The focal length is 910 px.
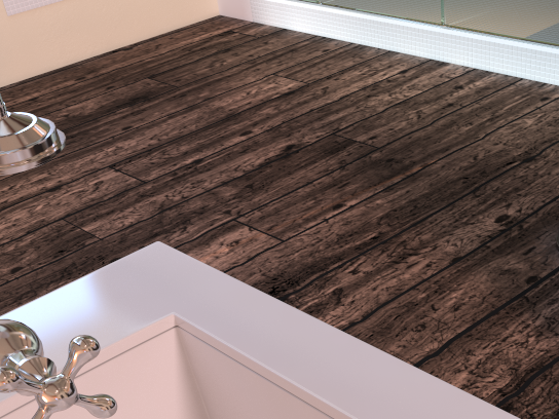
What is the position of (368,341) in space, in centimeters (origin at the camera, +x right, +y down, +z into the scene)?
(20, 29, 198)

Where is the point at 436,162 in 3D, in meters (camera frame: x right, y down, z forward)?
(0.47, -0.14, 2.76)

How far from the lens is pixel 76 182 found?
2.93 meters

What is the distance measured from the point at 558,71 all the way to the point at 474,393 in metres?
1.74

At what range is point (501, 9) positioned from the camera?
330 cm

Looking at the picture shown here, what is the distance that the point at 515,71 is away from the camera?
3324mm

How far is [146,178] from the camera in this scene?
9.50 ft

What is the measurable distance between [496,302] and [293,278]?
50cm

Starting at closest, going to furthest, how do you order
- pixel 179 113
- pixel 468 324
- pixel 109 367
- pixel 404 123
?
pixel 109 367, pixel 468 324, pixel 404 123, pixel 179 113

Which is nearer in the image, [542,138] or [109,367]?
[109,367]

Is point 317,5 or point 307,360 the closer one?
point 307,360

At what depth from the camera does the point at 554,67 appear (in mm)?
3189

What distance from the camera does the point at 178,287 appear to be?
973 millimetres

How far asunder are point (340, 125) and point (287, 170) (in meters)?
0.37

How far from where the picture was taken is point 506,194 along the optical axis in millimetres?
2520

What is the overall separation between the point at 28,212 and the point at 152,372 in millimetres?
1951

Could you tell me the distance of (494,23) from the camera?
3342 mm

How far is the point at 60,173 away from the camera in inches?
118

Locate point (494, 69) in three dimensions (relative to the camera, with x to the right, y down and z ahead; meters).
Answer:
(0.79, -0.51, 3.39)

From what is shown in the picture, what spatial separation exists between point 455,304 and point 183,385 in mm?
1225

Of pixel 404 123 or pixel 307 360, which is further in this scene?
pixel 404 123

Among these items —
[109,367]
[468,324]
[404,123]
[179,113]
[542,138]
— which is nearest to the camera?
[109,367]

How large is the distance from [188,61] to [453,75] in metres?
1.15
